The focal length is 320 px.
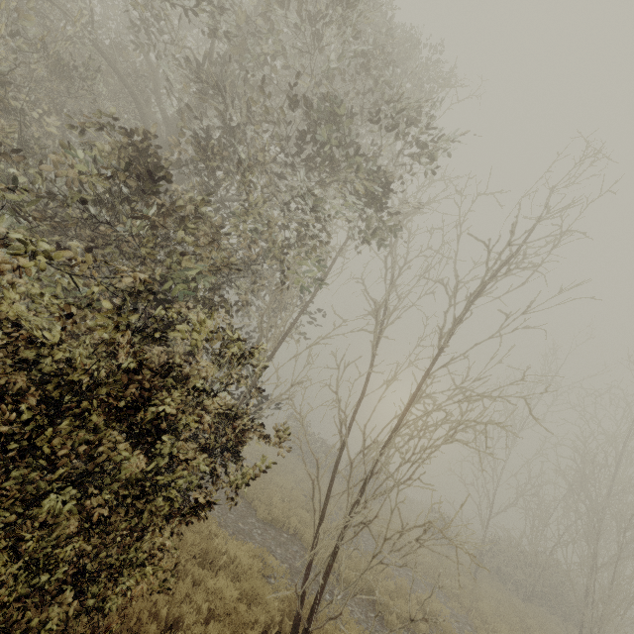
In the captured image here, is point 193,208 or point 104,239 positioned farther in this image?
point 104,239

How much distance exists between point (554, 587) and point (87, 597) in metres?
26.7

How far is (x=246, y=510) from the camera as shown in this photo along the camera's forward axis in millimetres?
11586

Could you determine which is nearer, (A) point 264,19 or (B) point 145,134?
(B) point 145,134

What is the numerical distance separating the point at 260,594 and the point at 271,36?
36.8 feet

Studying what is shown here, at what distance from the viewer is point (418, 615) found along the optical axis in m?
9.43

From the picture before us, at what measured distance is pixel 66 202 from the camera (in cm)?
343

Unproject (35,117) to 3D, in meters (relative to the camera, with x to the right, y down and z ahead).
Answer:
(-5.95, -4.21, 6.69)

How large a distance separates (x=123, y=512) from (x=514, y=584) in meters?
26.5

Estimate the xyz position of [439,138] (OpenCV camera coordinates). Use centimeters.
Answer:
(246, -360, 638)

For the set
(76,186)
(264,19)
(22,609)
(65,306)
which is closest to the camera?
(65,306)

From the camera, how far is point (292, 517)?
11.8m

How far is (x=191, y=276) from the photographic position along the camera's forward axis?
5723 mm

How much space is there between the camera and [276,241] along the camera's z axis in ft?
19.5

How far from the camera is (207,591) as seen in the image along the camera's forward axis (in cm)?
577

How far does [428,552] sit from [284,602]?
15.5m

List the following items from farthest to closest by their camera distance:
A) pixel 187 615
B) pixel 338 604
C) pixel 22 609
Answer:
1. pixel 338 604
2. pixel 187 615
3. pixel 22 609

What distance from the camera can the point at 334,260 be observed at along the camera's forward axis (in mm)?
9141

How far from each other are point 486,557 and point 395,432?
2286 centimetres

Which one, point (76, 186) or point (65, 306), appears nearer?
point (65, 306)

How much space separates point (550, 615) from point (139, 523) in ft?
82.3

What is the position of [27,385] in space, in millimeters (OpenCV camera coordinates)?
(-2255, 536, 2467)

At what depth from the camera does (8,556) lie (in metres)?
2.77
